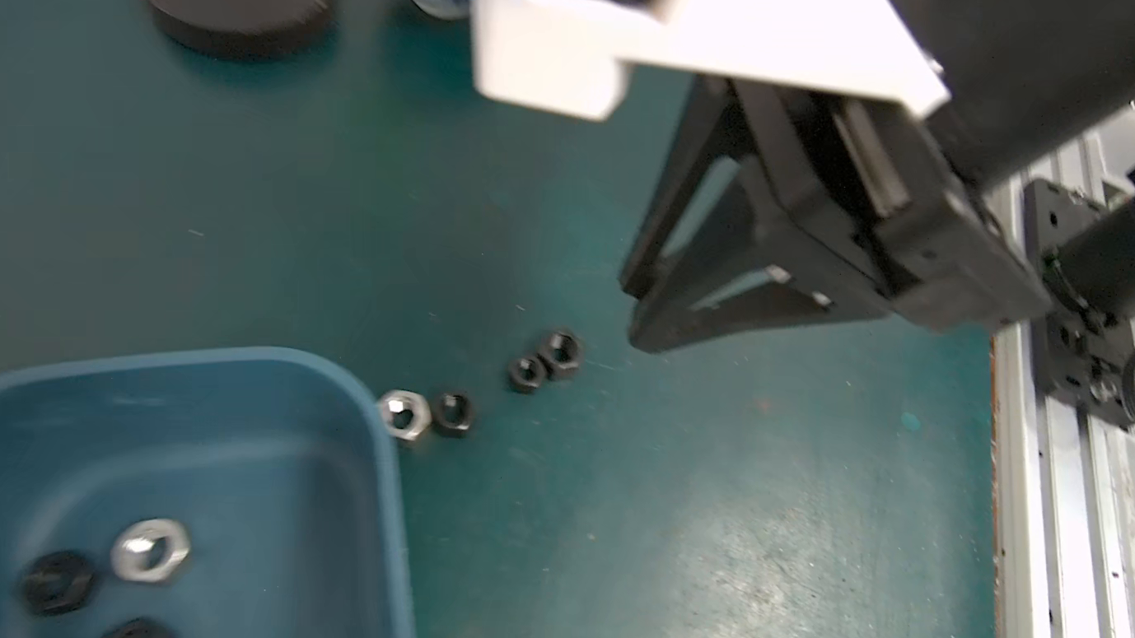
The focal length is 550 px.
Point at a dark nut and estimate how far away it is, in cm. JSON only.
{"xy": [58, 579], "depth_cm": 21.7}
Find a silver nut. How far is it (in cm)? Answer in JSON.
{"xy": [151, 547], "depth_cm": 22.8}
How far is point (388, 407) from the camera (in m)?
0.27
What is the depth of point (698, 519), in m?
0.28
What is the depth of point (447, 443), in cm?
27.5
